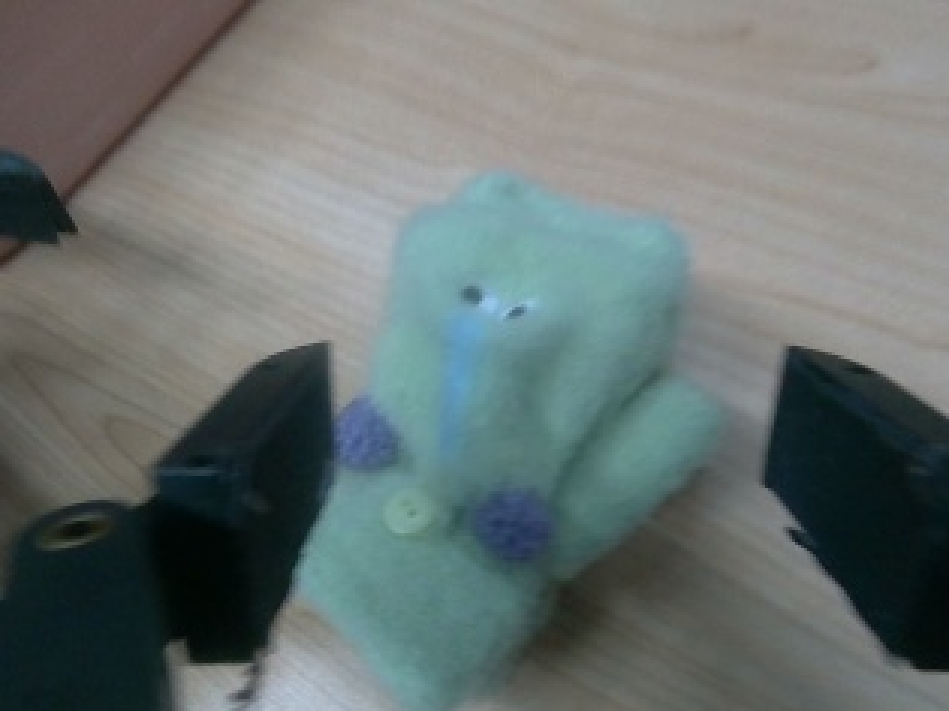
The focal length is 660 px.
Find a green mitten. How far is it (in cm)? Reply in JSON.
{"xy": [525, 435], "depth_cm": 13.3}
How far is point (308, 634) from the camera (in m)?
0.166
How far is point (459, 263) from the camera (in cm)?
14.2
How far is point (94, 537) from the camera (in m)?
0.063
